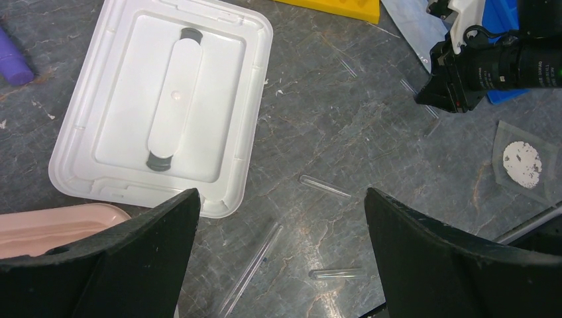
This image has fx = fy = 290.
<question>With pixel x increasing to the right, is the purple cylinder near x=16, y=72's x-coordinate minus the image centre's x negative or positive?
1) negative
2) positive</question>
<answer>1</answer>
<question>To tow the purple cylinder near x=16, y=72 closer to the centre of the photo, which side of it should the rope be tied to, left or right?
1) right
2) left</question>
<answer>1</answer>
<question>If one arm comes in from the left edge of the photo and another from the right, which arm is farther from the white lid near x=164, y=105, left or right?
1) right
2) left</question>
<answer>1</answer>
